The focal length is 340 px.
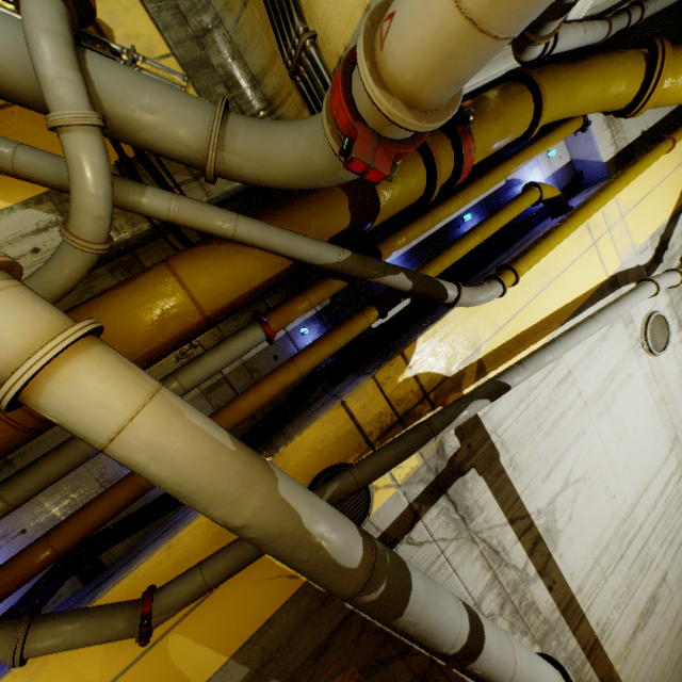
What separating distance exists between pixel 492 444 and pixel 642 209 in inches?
206

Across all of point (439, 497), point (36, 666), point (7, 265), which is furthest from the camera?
point (439, 497)

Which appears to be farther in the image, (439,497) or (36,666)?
(439,497)

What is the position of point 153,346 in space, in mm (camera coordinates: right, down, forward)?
(-1587, 50, 2895)

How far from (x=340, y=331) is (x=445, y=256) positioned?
70.2 inches

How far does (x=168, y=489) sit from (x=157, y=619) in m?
1.48

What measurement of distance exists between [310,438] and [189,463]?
5.63 feet

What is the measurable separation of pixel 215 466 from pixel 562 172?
7.06 metres

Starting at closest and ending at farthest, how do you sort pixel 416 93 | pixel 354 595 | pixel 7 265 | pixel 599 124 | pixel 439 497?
1. pixel 416 93
2. pixel 7 265
3. pixel 354 595
4. pixel 439 497
5. pixel 599 124

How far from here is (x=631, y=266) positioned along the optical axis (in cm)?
597

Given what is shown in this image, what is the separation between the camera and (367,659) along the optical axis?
153 inches

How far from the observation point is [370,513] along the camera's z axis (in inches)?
150

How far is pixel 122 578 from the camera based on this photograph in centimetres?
294

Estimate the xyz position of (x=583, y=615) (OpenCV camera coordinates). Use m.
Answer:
(3.85, 4.36, 5.41)

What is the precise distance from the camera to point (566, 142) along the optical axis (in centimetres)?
594

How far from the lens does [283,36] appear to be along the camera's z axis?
2719mm

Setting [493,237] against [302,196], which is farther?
[493,237]

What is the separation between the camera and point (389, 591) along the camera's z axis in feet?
8.48

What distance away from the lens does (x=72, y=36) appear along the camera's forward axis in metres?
2.14

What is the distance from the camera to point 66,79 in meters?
2.05

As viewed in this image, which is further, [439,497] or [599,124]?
[599,124]

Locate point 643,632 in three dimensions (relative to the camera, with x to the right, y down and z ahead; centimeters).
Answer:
(538, 519, 607)

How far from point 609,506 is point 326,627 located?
5.06m
